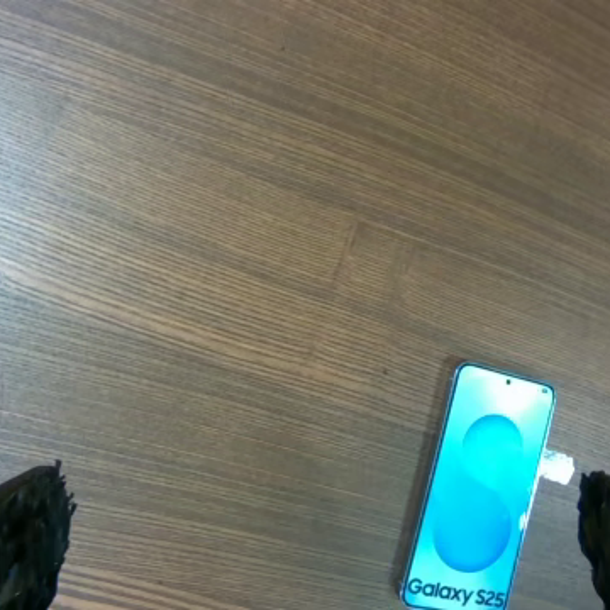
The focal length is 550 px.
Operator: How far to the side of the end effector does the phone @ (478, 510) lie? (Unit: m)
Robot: 0.09 m right.
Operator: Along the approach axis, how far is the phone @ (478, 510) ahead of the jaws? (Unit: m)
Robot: Roughly 0.17 m.
